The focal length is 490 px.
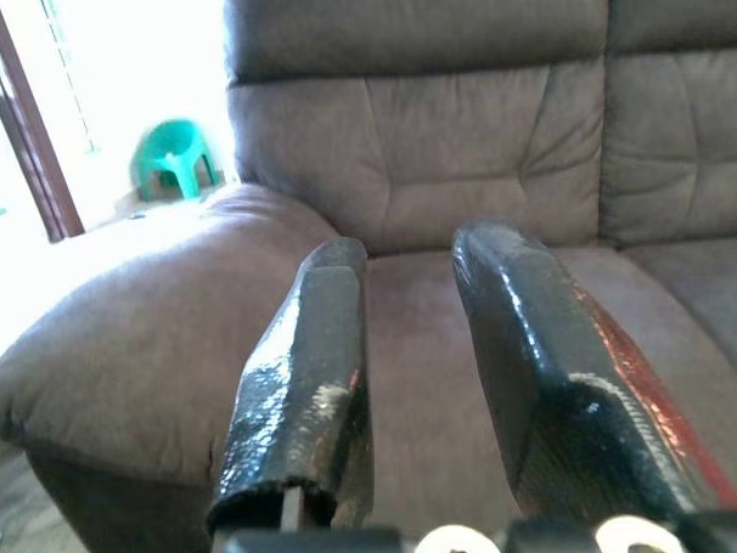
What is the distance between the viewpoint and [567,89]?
2.784 ft

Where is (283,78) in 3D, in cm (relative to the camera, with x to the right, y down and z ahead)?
(-15.6, -36.4, 88.0)

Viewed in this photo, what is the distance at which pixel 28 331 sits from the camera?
1.534 feet

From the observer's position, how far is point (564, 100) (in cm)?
84.8

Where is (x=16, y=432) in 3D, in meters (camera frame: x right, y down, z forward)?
(-0.306, 0.135, 0.420)

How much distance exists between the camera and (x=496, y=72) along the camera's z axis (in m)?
0.85

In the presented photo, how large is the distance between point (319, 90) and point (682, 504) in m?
0.90

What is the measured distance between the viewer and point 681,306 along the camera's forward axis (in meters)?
0.65

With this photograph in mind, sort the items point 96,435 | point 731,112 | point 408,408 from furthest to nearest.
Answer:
1. point 731,112
2. point 408,408
3. point 96,435

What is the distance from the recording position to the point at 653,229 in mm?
856

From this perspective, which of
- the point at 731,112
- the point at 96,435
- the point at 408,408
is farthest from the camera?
the point at 731,112

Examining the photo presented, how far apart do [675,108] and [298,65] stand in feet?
2.17

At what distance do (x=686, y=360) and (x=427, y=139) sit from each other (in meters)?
0.52

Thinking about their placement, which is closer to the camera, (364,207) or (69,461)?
(69,461)

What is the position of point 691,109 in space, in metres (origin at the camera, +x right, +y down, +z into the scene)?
(0.552, -0.285, 0.830)

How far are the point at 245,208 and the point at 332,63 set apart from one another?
310 mm

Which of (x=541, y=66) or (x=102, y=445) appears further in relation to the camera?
(x=541, y=66)

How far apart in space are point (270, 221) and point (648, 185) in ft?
2.15

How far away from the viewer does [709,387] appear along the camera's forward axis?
20.27 inches

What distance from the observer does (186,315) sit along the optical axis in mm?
485

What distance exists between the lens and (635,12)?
819 millimetres

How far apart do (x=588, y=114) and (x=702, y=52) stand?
21.1cm
